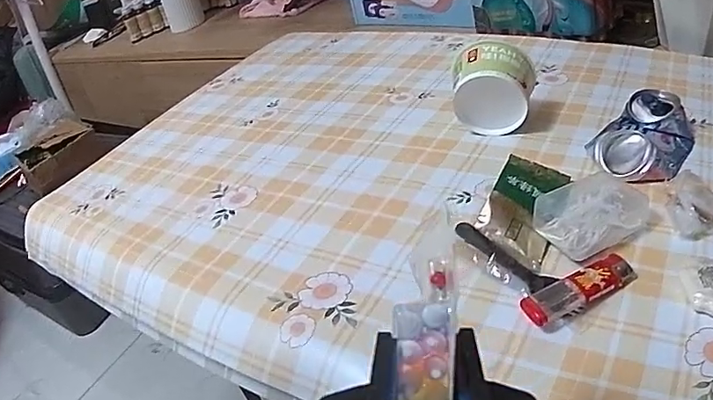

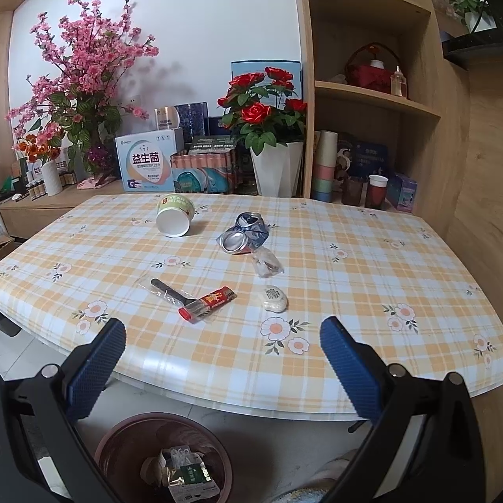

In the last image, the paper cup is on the left.
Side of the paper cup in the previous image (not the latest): right.
